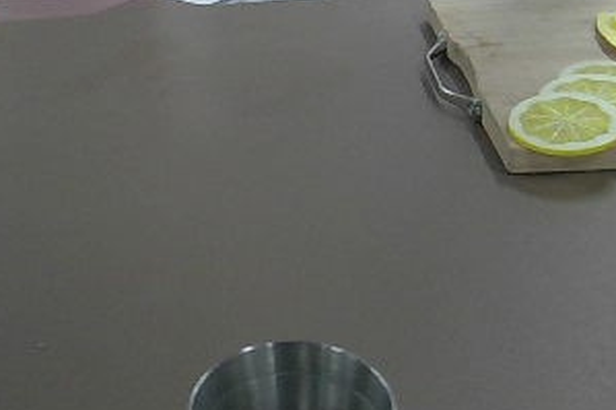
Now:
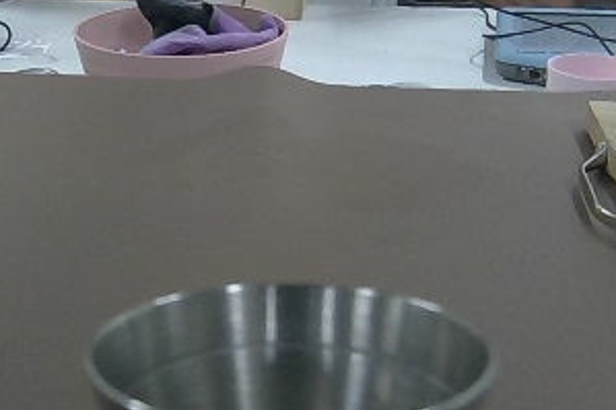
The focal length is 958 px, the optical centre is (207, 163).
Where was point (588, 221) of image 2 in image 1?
[435, 100]
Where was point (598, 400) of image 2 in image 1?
[452, 238]
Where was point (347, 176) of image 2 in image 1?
[239, 87]
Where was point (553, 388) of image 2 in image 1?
[419, 234]
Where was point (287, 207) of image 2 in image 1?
[195, 121]
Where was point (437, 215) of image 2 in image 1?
[317, 111]
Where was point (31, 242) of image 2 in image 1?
out of view
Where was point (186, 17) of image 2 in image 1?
out of view
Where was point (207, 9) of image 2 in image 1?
out of view
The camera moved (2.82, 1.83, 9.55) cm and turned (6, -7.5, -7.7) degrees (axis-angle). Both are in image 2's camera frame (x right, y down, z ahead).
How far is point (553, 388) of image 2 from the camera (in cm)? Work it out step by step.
Match in image 1: (419, 234)
Lens distortion: small
Without the rotation = (419, 234) rotated by (-6, 7.5, 7.7) degrees = (540, 379)
Shift in x = 540 - 553 = -13 px
Pixels from centre = 540 - 207 = 333 px
Depth = (focal length · move right - pixels from centre · move ahead) / shift = (958 · 2.82 - 333 · 9.55) / (-13) = (2701.56 - 3180.15) / (-13) = -478.59 / (-13) = 36.8 cm
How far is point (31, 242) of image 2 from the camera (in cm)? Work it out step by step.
Match in image 1: out of view, so can't triangulate
Estimated depth ≈ 47.5 cm
